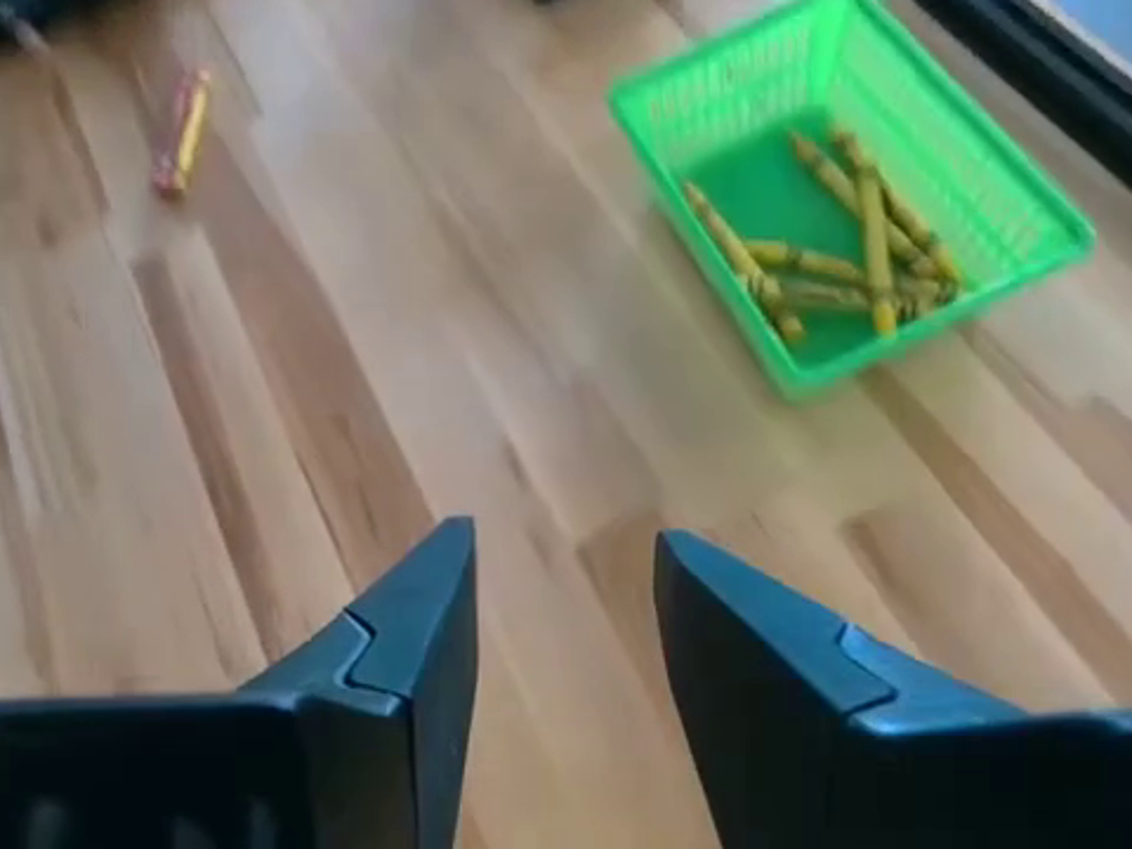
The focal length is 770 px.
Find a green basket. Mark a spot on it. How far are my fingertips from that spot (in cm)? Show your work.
Where the fingertips would meet: pixel (588, 555), depth ≈ 10.9 cm
Green basket: pixel (821, 62), depth ≈ 33.1 cm
Forward = object depth − fingertip depth = 33.1 − 10.9 = 22.2 cm
Right of the fingertips ≈ 12.3 cm
Down from the fingertips ≈ -17.6 cm
Distance = √(forward² + right² + down²) = √(22.2² + 12.3² + (-17.6)²) = 30.9 cm
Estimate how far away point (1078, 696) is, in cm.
25.6
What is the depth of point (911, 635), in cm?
27.2
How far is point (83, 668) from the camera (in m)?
0.328
